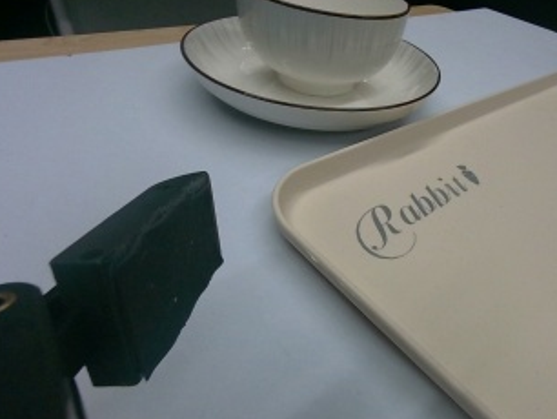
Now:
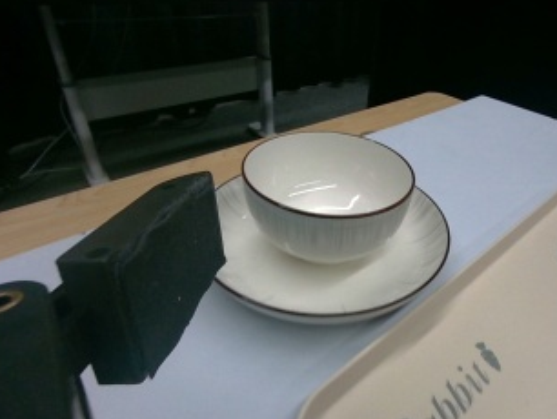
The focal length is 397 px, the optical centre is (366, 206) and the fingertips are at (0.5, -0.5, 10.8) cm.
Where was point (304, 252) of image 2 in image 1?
[296, 64]
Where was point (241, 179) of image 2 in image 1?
[234, 17]
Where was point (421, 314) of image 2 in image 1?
[406, 136]
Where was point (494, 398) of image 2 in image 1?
[470, 200]
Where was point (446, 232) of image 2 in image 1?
[436, 68]
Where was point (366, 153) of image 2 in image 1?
out of view
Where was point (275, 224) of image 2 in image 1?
[266, 26]
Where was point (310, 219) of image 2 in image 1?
[302, 14]
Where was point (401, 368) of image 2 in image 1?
[382, 173]
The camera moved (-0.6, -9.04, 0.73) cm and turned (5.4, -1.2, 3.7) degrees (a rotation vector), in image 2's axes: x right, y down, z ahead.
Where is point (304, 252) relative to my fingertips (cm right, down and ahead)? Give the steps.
In image 1: (296, 64)
Lens distortion: small
With the camera's turn undone = (296, 64) rotated by (-5.4, 1.2, -3.7) degrees = (299, 110)
Shift in y = 110 - 252 = -142 px
Pixels from centre = 110 - 206 = -96 px
Depth = (focal length * move down - pixels from centre * move ahead) / shift = (397 * (-9.04) - (-96) * 0.73) / (-142) = (-3588.88 - (-70.08)) / (-142) = -3518.8 / (-142) = 24.8 cm
Right of the camera = (x - centre x) * depth / focal length = (304 - 366) * 24.8 / 397 = -3.9 cm
Down from the camera = (y - centre y) * depth / focal length = (252 - 206) * 24.8 / 397 = 2.9 cm
Offset = (right, down, depth) - fingertips = (-3.9, 2.9, 24.8) - (0.5, -0.5, 10.8) = (-4.4, 3.4, 14.0) cm
Is that point where the fingertips would close? no
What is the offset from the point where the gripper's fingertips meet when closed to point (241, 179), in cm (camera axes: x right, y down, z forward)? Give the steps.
In image 1: (234, 17)
Lens distortion: small
With the camera's turn undone = (234, 17) rotated by (-5.4, 1.2, -3.7) degrees = (238, 70)
Shift in y = 70 - 179 = -109 px
Pixels from centre = 70 - 206 = -136 px
Depth = (focal length * move down - pixels from centre * move ahead) / shift = (397 * (-9.04) - (-136) * 0.73) / (-109) = (-3588.88 - (-99.28)) / (-109) = -3489.6 / (-109) = 32.0 cm
Right of the camera = (x - centre x) * depth / focal length = (241 - 366) * 32.0 / 397 = -10.1 cm
Down from the camera = (y - centre y) * depth / focal length = (179 - 206) * 32.0 / 397 = -2.2 cm
Offset = (right, down, depth) - fingertips = (-10.1, -2.2, 32.0) - (0.5, -0.5, 10.8) = (-10.6, -1.7, 21.2) cm
Is that point where the fingertips would close? no
